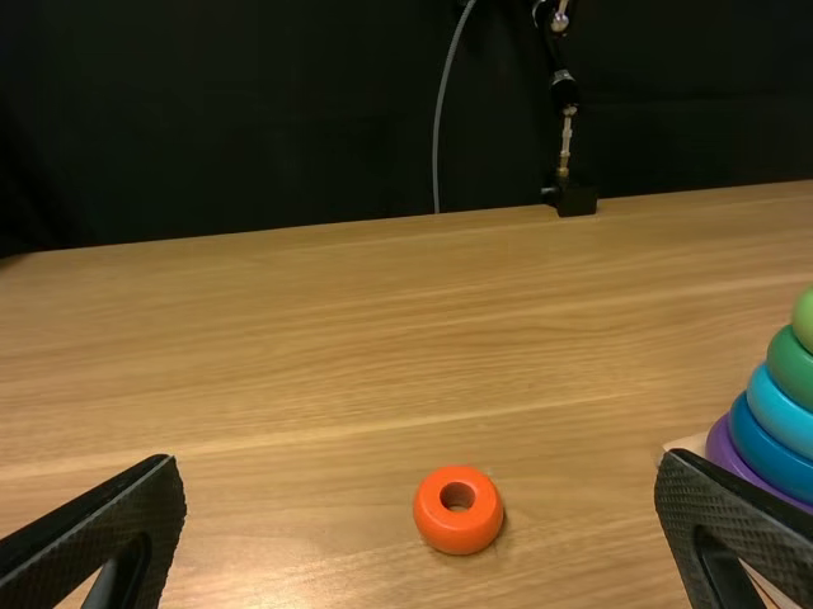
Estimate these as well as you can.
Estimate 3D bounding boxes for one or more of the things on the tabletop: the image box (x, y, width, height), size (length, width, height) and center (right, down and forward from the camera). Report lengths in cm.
1. orange ring: [413, 466, 90, 88], [4.0, 3.9, 2.1], [2.4, 10.3, 24.0] cm

